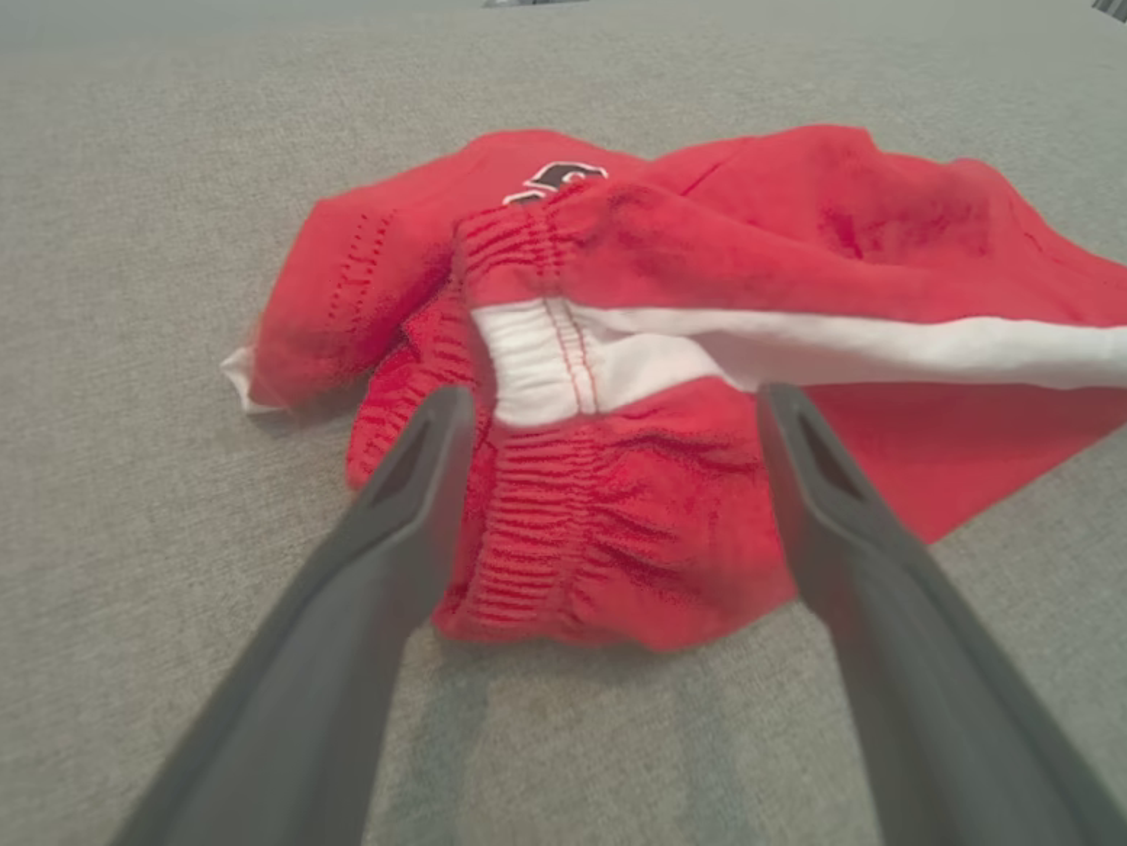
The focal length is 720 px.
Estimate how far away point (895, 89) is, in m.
0.366
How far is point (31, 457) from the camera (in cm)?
16.3
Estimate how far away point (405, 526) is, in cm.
8.0
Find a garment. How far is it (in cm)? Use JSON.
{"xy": [562, 274], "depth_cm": 12.7}
